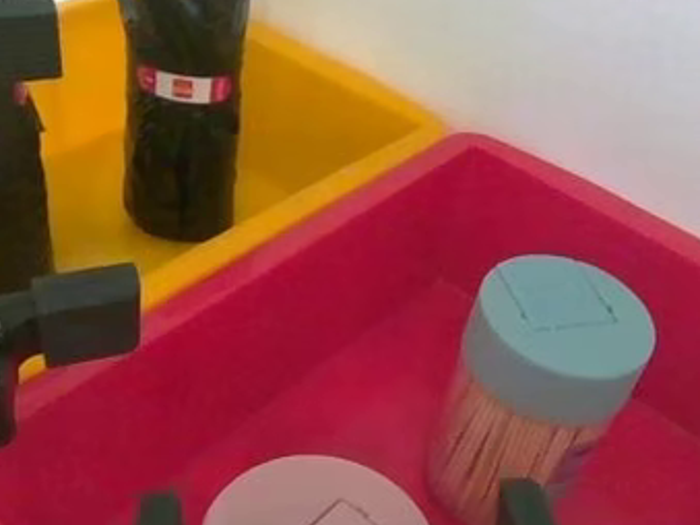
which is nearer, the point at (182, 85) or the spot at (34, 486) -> spot at (34, 486)
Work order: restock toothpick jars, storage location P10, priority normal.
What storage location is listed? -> The storage location listed is P10.
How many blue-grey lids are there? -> Just one
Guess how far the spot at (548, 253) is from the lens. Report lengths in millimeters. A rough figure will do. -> 302
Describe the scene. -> Two bins, one yellow and one red, sit side by side against a pale wall. The yellow one holds dark bottles, and the red one holds a clear container of thin wooden sticks with a blue-grey lid. A pale pink round lid and black gripper parts are visible near the edges.
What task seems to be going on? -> Sorting items into bins
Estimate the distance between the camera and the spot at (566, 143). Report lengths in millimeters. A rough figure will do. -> 311
